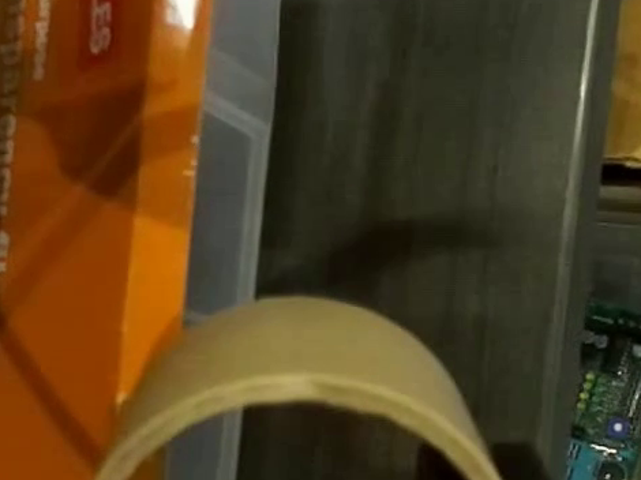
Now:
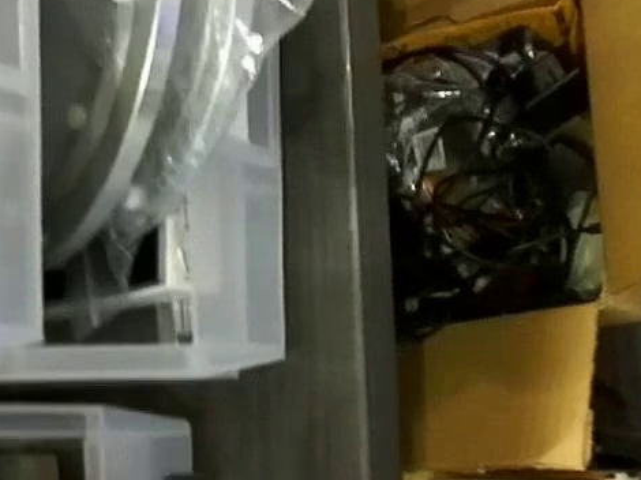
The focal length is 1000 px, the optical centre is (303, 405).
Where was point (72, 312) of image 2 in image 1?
out of view
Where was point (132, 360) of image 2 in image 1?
out of view
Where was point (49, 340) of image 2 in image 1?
out of view
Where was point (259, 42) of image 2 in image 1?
out of view
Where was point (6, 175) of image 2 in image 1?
out of view
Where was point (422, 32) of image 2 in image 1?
out of view
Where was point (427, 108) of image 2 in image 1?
out of view
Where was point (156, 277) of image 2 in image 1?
out of view
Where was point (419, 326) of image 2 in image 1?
out of view
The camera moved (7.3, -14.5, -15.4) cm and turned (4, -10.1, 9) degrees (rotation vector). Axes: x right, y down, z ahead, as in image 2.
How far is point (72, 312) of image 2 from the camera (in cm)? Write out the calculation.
Same point in image 1: out of view, so can't triangulate
Estimated depth ≈ 41.8 cm
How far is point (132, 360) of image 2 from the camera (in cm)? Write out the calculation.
Same point in image 1: out of view, so can't triangulate
Estimated depth ≈ 34.2 cm
